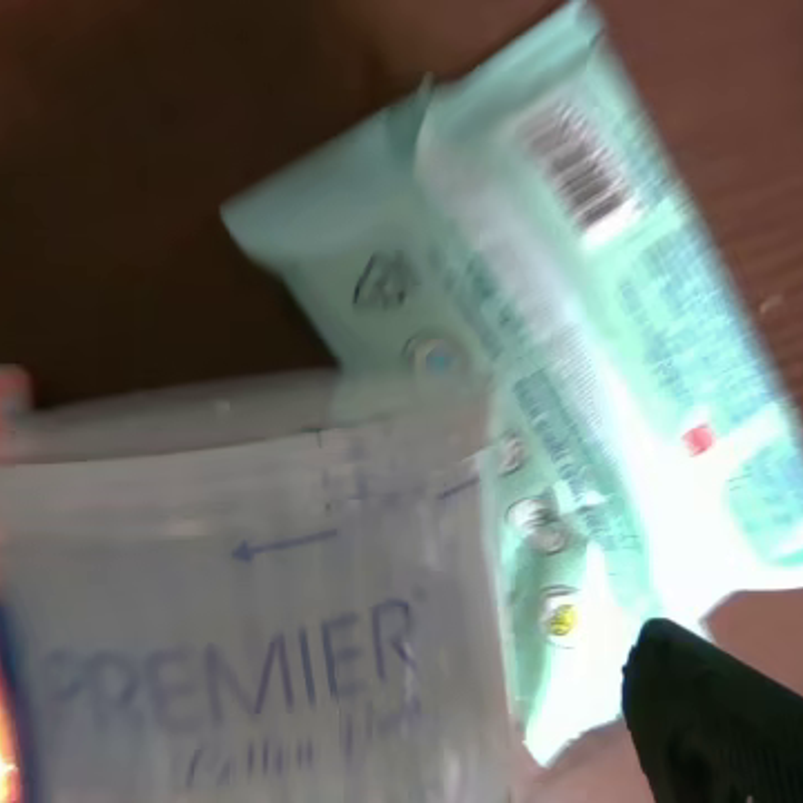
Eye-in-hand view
Taking x to grow rightward, would the offset dx = x_centre - x_object for the barcode be positive or negative? Negative.
If the wrist turned the camera away from the barcode, would it be turning left or right? Left.
